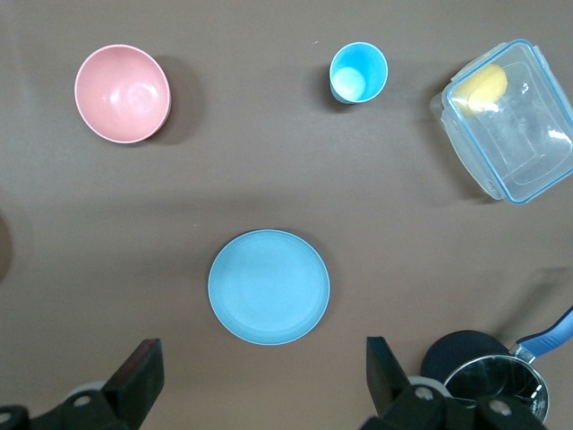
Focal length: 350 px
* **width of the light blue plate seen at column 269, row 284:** 202 mm
